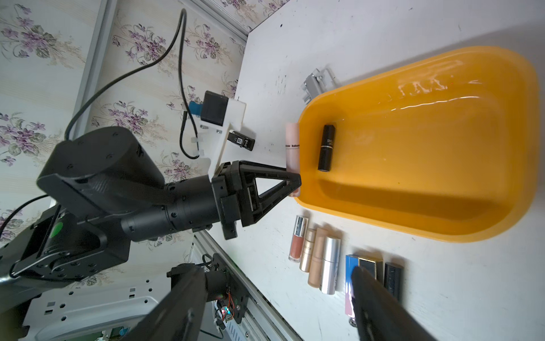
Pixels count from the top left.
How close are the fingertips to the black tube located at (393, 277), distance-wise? Around 20 centimeters, I'd say.
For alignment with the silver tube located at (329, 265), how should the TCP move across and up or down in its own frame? To line the gripper up with the silver tube located at (329, 265) in its own frame, it should move 8 centimeters right and 16 centimeters down.
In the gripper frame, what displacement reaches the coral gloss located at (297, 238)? Go 4 centimeters right, 16 centimeters down and 19 centimeters forward.
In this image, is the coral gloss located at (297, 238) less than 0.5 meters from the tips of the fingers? Yes
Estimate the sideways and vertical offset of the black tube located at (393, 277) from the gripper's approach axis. Aligning the claw with the black tube located at (393, 277) in gripper coordinates takes 14 centimeters right and 11 centimeters down.
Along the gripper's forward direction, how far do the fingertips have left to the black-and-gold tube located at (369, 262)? 10 centimeters along the approach axis.
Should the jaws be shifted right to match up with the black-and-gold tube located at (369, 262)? Yes
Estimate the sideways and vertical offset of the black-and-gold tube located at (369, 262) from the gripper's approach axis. Move 12 centimeters right and 12 centimeters down.
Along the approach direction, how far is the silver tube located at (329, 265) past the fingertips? Something like 13 centimeters.
